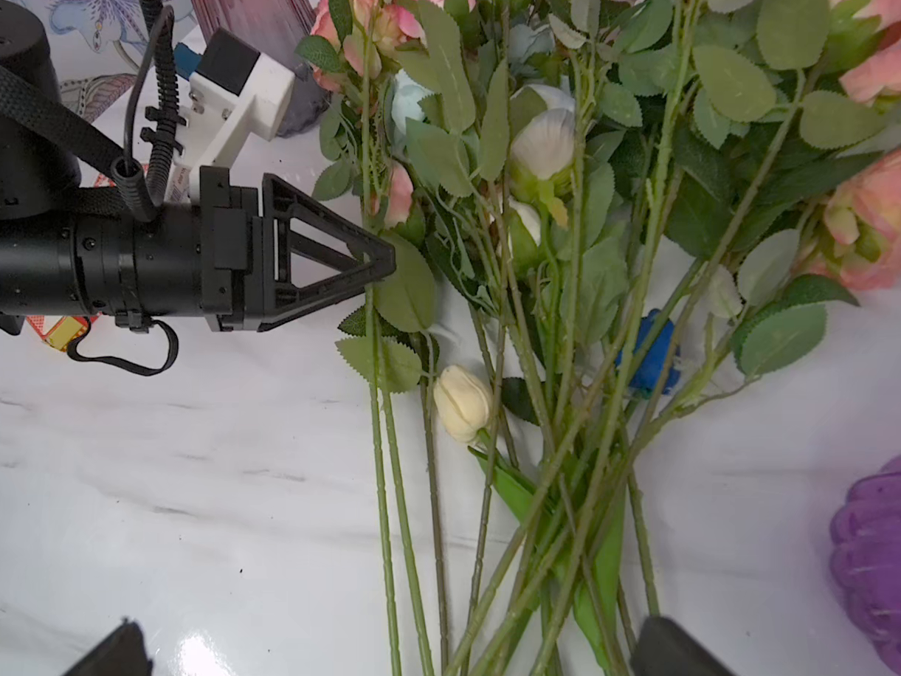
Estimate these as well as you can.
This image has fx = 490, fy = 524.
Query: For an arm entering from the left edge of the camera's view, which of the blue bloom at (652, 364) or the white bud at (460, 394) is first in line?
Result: the white bud
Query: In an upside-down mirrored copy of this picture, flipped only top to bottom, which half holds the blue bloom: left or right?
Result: right
